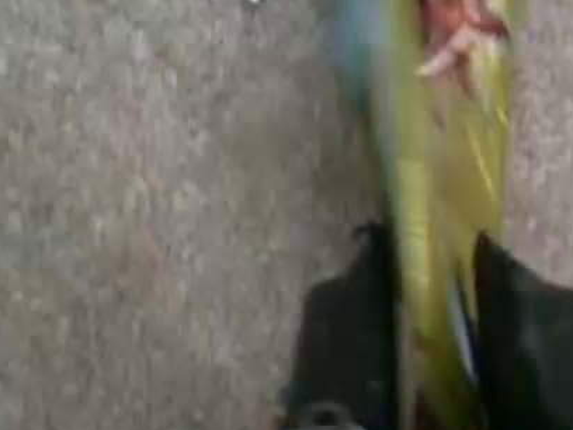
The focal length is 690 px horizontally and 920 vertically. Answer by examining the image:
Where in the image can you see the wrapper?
(443,153)

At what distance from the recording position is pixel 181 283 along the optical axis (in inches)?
5.89

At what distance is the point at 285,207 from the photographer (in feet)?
0.512

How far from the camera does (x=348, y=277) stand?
11.6 cm

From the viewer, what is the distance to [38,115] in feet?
0.500

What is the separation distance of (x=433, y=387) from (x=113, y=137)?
0.263 feet

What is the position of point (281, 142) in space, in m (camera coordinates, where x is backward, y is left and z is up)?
(-0.159, 0.001, 0.012)

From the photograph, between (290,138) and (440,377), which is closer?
(440,377)

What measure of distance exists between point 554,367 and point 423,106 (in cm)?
4.7

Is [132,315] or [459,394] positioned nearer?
[459,394]

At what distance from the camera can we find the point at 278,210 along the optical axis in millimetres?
156

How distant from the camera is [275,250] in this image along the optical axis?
154 mm

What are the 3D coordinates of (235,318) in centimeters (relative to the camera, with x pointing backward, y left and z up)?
(-15.0, 1.1, -1.7)

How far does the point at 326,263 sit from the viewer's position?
15.5 cm

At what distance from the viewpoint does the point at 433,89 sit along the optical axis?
0.417ft

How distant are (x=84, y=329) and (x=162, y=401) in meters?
0.019
